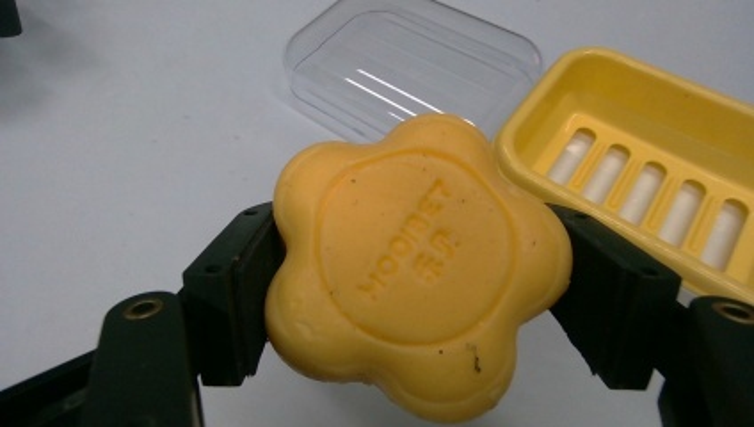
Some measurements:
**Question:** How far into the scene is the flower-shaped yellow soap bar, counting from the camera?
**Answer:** 68 mm.

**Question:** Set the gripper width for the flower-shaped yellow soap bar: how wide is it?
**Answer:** 56 mm.

